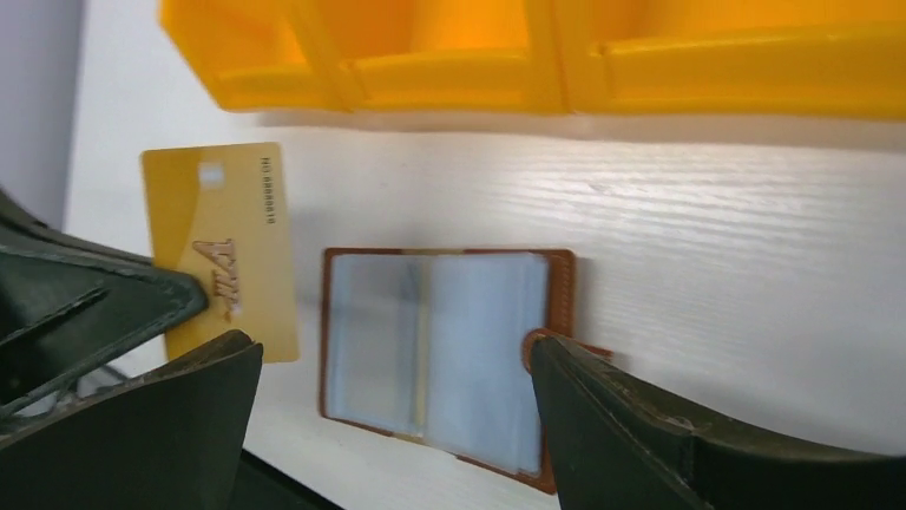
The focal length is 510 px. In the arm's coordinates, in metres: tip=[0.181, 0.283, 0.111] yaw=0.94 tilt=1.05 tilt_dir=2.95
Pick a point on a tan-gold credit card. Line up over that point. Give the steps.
Tan-gold credit card: at (220, 229)
Going straight down, the gripper lands at: (527, 326)
Offset right in the image ≈ -0.081 m
Offset up in the image ≈ 0.039 m
Image right, in the arm's axes = (cos(yaw), sin(yaw)) = (cos(0.94), sin(0.94)) = (0.590, 0.808)
Image up, in the arm's axes = (-sin(yaw), cos(yaw)) = (-0.808, 0.590)
Move = offset right · image right + offset up · image up = -0.081 · (0.590, 0.808) + 0.039 · (-0.808, 0.590) = (-0.079, -0.042) m
Target = tip + move = (0.181, 0.283) + (-0.079, -0.042) = (0.102, 0.241) m
Length of the move = √((-0.079)² + (-0.042)²) = 0.089 m
Lined up before the move (within 0.02 m)? 0.089 ≥ 0.02, so no
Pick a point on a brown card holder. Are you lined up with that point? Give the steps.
Brown card holder: at (560, 294)
Going straight down, the gripper lands at: (527, 326)
Offset right in the image ≈ 0.014 m
Offset up in the image ≈ 0.014 m
Image right, in the arm's axes = (cos(yaw), sin(yaw)) = (cos(0.94), sin(0.94)) = (0.590, 0.808)
Image up, in the arm's axes = (-sin(yaw), cos(yaw)) = (-0.808, 0.590)
Move = offset right · image right + offset up · image up = 0.014 · (0.590, 0.808) + 0.014 · (-0.808, 0.590) = (-0.003, 0.020) m
Target = tip + move = (0.181, 0.283) + (-0.003, 0.020) = (0.178, 0.303) m
Length of the move = √((-0.003)² + 0.020²) = 0.02022 m
Lined up (within 0.02 m)? 0.02022 ≥ 0.02, so no
